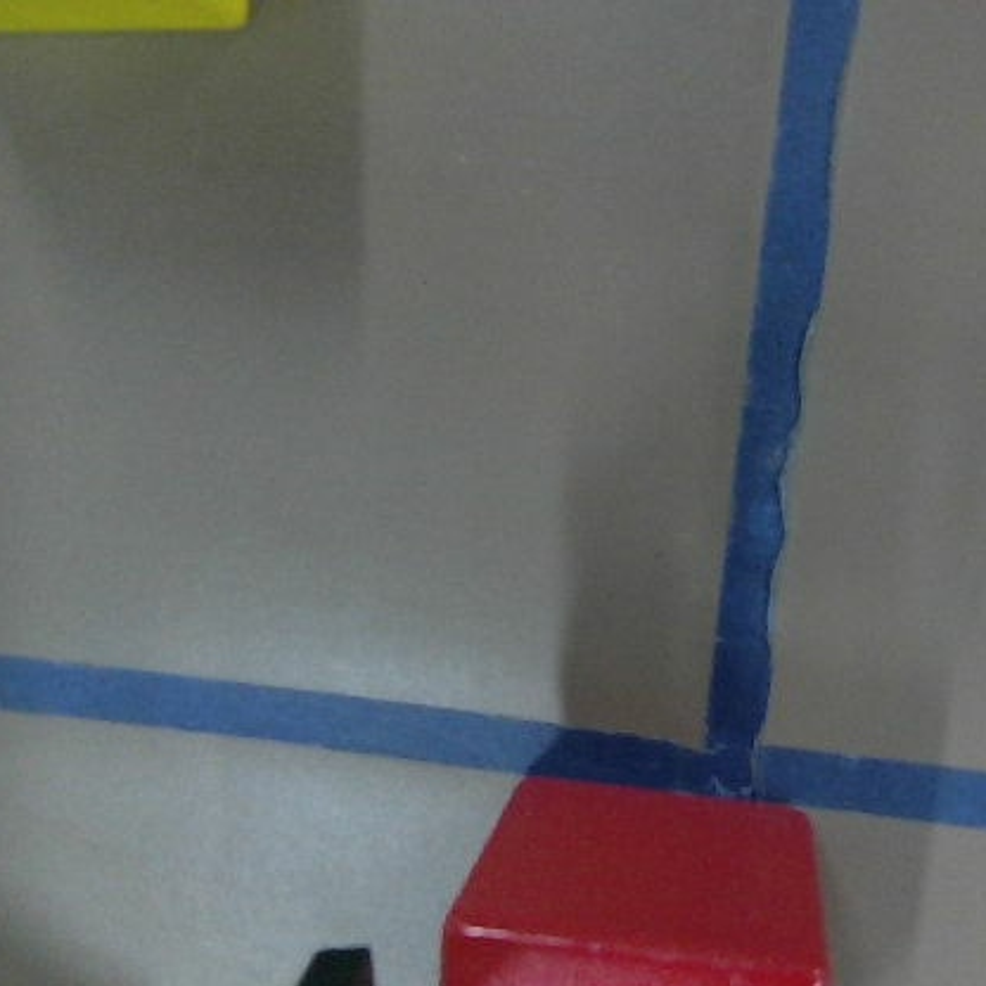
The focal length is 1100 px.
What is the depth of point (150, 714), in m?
0.192
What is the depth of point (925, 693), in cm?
17.7
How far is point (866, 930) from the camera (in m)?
0.185
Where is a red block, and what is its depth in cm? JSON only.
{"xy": [634, 942], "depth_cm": 14.0}
